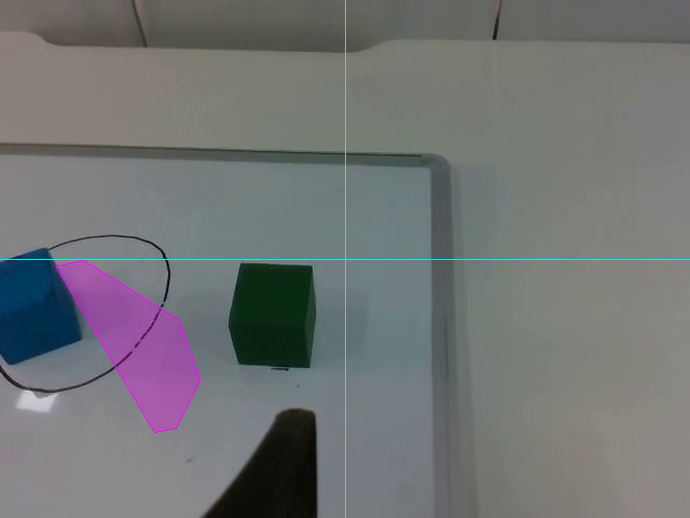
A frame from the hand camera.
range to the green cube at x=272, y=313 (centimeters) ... 39.9
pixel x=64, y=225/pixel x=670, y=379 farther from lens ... pixel x=64, y=225
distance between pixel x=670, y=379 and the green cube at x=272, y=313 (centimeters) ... 25.6
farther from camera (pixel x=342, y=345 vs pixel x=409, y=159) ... pixel x=409, y=159
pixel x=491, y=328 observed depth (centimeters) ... 45.2
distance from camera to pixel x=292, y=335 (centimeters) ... 40.2
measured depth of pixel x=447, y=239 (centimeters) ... 50.6
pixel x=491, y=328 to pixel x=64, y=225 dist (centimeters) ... 34.2
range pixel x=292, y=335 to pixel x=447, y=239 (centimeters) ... 16.6
